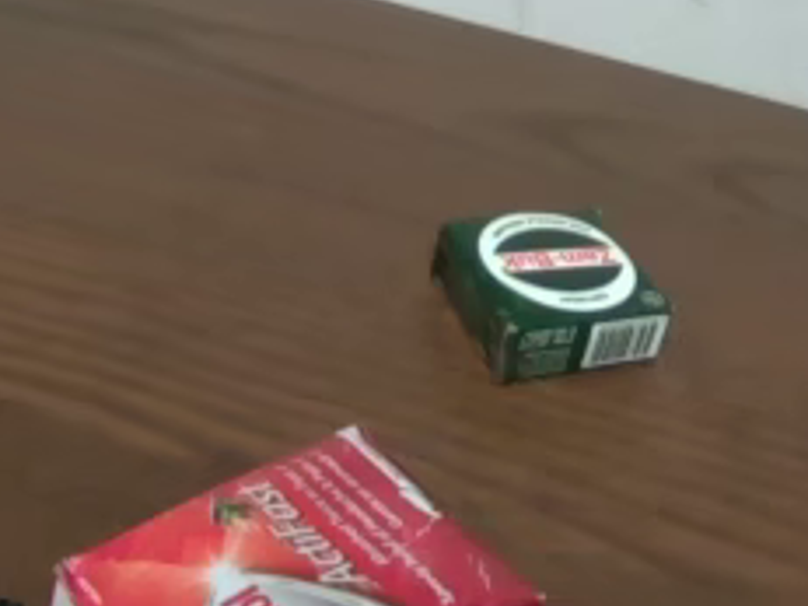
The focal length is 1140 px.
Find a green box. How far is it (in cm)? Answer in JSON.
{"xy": [557, 299], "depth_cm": 37.5}
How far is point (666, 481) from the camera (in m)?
0.355
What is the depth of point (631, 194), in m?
0.502
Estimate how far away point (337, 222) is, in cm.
43.4
